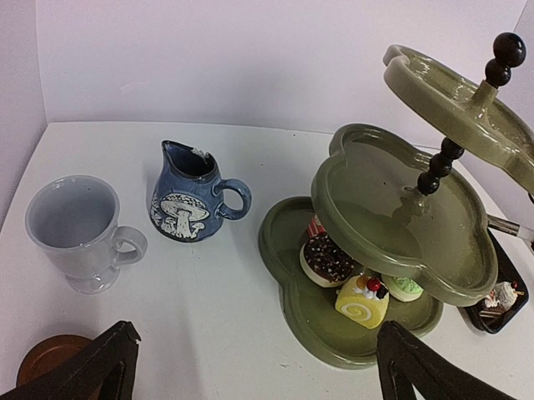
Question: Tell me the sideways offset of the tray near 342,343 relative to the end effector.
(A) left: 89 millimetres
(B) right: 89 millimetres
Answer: B

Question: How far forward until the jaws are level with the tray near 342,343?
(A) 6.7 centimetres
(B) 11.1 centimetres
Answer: B

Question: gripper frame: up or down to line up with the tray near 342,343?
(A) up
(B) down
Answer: B

